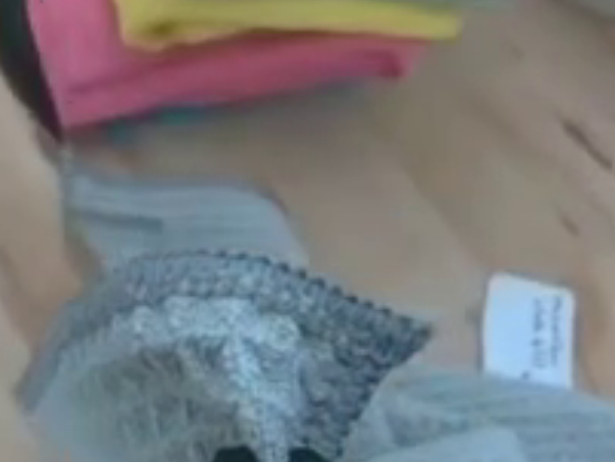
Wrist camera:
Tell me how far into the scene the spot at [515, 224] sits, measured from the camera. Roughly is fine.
Approximately 17 in.
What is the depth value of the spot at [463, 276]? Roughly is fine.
Roughly 16 in from the viewpoint.
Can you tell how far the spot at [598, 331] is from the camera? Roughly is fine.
Somewhere near 16 in.
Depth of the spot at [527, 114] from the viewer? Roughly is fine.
Depth: 18 in.
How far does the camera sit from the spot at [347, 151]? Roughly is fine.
It's 17 in away.
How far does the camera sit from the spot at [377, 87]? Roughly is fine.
Looks like 18 in.
